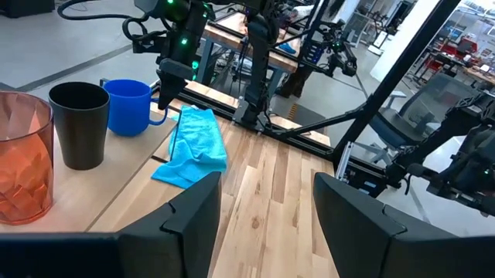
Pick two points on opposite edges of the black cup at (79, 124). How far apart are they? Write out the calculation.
Physical size ≈ 14.2 cm
Opposite edges: (79, 82), (79, 169)
Size in the image = 169 − 82 = 87 px
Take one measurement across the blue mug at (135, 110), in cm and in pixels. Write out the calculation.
Physical size ≈ 10.8 cm
Opposite edges: (132, 80), (139, 133)
Size in the image = √((139 − 132)² + (133 − 80)²) = 53 px
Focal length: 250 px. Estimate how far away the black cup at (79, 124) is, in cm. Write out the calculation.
Distance = focal length × physical size / size in the image = 250 × 14.2 / 87 = 40.8 cm
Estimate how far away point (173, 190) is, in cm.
63.0
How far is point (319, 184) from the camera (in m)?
0.097
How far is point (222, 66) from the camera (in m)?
2.961
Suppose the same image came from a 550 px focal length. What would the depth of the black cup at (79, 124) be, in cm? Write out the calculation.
Distance = focal length × physical size / size in the image = 550 × 14.2 / 87 = 89.8 cm
